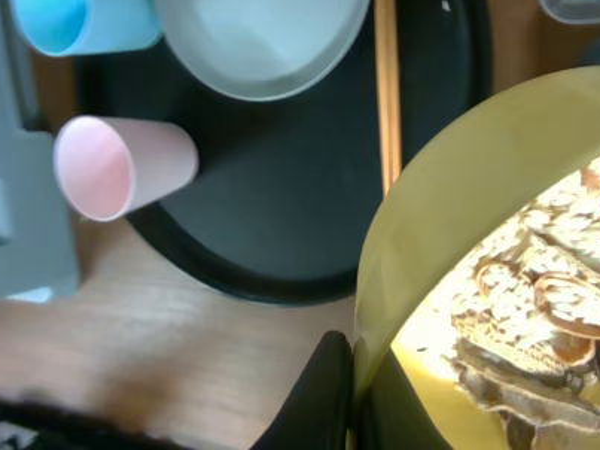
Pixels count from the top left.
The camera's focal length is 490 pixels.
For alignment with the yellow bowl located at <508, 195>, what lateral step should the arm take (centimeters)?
right 2.3 cm
